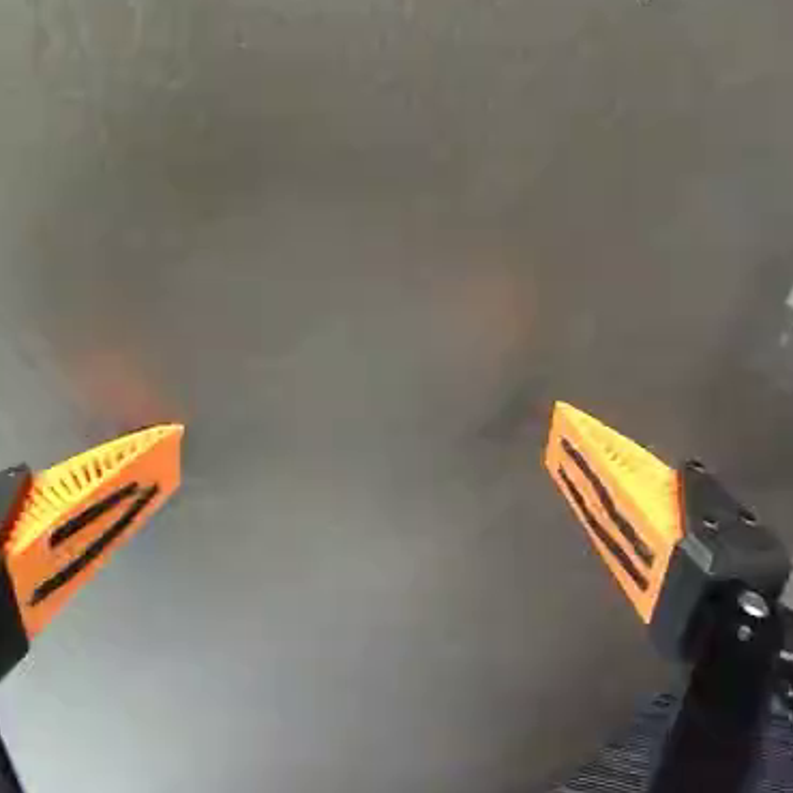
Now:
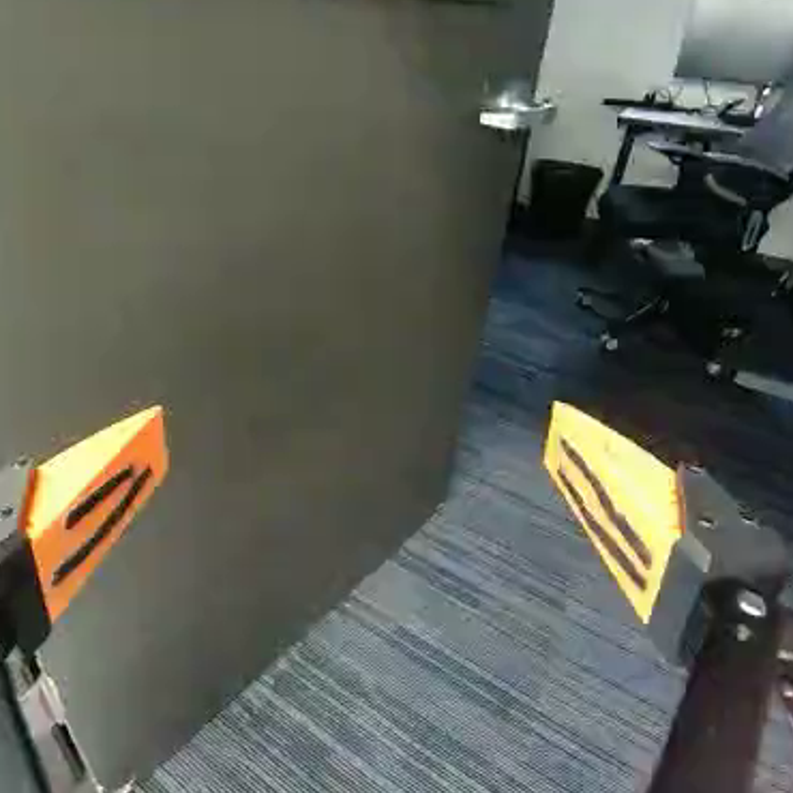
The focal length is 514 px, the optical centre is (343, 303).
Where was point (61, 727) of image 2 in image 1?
out of view
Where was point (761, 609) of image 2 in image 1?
on the gripper
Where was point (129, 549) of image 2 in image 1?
out of view
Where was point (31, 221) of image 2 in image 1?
out of view
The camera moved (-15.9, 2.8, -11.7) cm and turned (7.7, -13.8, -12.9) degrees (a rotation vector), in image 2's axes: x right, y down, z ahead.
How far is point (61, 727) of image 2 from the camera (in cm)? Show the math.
Same point in image 1: out of view, so can't triangulate
Estimated depth ≈ 70.8 cm
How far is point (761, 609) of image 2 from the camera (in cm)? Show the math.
Same point in image 1: it moves with the camera, so can't triangulate
Estimated depth ≈ 10.3 cm
